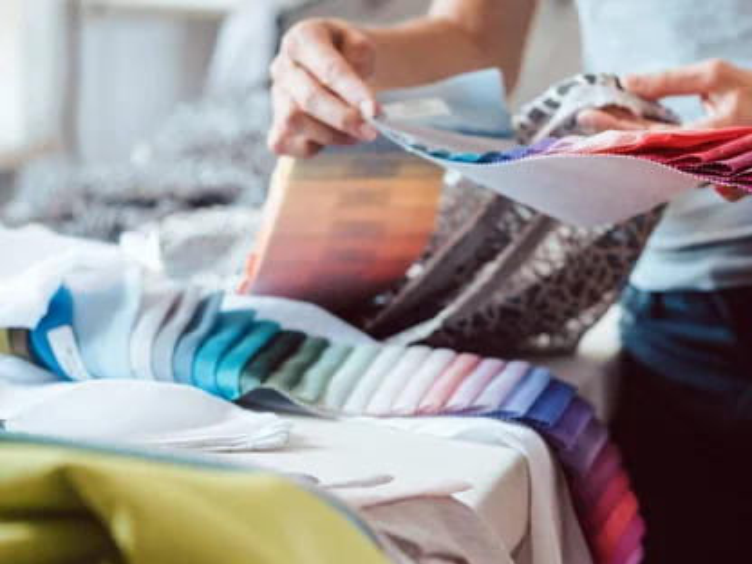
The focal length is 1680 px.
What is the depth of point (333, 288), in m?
1.436
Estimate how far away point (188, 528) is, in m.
0.863
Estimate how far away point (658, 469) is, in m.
1.640
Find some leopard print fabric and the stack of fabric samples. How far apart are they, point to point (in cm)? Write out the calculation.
Leopard print fabric: at (519, 253), depth ≈ 142.7 cm
Stack of fabric samples: at (689, 152), depth ≈ 118.0 cm
Difference in the image plane ≈ 13.5 cm
Depth difference = 142.7 − 118.0 = 24.7 cm
Straight-line distance = √(difference in the image plane² + depth difference²) = √(13.5² + 24.7²) = 28.1 cm
